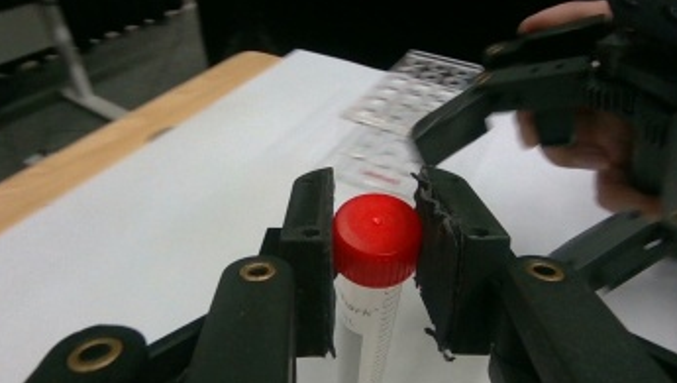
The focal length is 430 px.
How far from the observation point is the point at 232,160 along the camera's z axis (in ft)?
1.41

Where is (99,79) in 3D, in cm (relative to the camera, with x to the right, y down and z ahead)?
(-105.3, -49.3, 184.7)

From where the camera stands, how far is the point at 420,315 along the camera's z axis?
29.8 cm

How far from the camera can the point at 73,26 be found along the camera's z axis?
1.97 m

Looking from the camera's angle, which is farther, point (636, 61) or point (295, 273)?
point (636, 61)

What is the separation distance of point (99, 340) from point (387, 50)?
114.0cm

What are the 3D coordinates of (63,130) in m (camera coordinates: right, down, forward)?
(-1.007, -0.224, 1.537)

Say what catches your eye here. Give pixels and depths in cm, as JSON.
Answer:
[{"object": "red cap", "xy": [375, 240], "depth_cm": 9.5}]

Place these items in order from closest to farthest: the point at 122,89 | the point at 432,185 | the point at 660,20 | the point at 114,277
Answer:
the point at 432,185 < the point at 660,20 < the point at 114,277 < the point at 122,89

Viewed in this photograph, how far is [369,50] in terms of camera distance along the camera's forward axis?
45.55 inches

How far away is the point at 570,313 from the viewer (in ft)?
0.20

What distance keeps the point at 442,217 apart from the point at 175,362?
2.15 inches

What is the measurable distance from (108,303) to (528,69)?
0.30 metres

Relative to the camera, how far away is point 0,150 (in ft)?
4.72

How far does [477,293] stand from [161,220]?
333 mm

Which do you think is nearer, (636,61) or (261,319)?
(261,319)

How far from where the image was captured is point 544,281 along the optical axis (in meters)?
0.07

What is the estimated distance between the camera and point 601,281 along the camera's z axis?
0.14 meters
